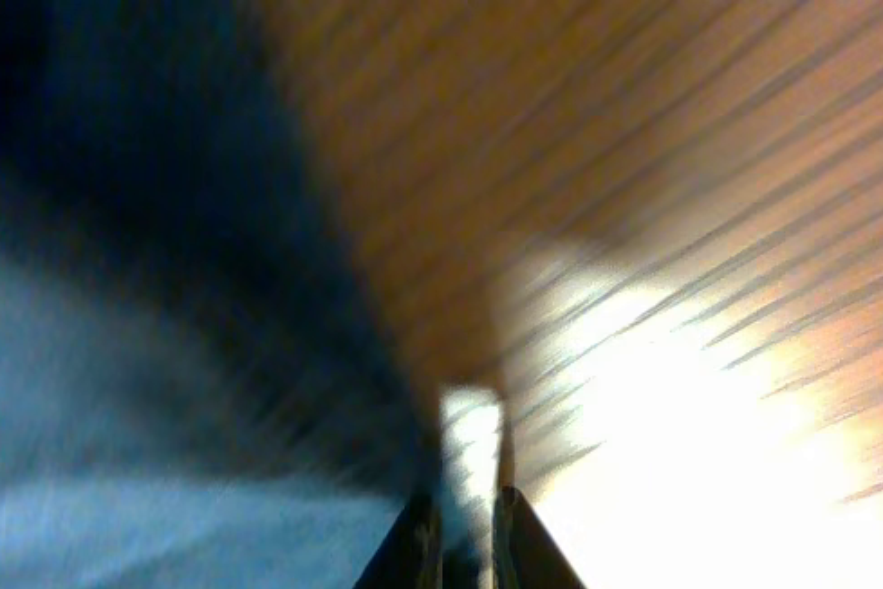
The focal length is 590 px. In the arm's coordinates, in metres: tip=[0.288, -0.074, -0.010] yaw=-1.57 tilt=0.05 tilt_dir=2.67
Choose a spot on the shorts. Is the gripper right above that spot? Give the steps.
Shorts: pixel (105, 450)
Spot straight below the gripper: (462, 512)
Offset right in the picture ≈ -0.058 m
Offset up in the picture ≈ 0.012 m
Picture right, in the arm's axes = (cos(yaw), sin(yaw)) = (cos(-1.57), sin(-1.57)) = (0.001, -1.000)
Picture up, in the arm's axes = (-sin(yaw), cos(yaw)) = (1.000, 0.001)
Move = offset right × picture right + offset up × picture up = -0.058 × (0.001, -1.000) + 0.012 × (1.000, 0.001) = (0.012, 0.058) m
Goal = tip + move = (0.288, -0.074) + (0.012, 0.058) = (0.300, -0.016) m
Distance to move = √(0.012² + 0.058²) = 0.059 m
Lined up (within 0.02 m)? 0.059 ≥ 0.02, so no
